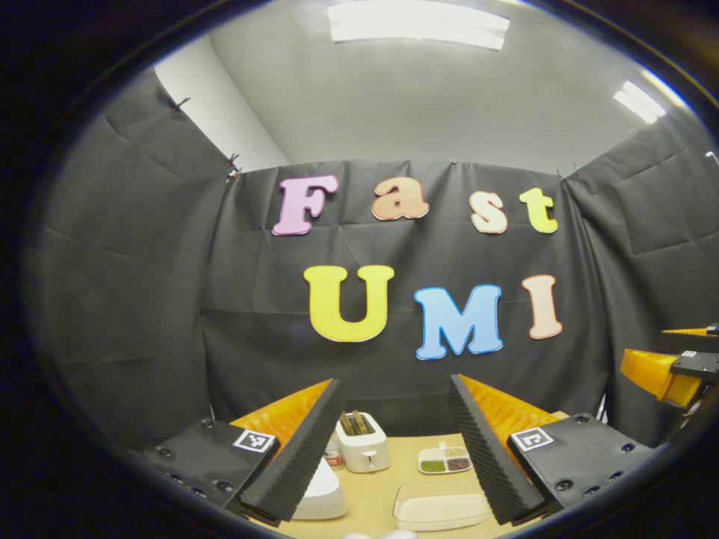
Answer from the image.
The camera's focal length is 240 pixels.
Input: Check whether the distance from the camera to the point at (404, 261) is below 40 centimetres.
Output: no
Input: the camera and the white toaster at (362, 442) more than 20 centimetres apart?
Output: yes
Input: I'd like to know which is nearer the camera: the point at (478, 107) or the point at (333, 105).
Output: the point at (478, 107)
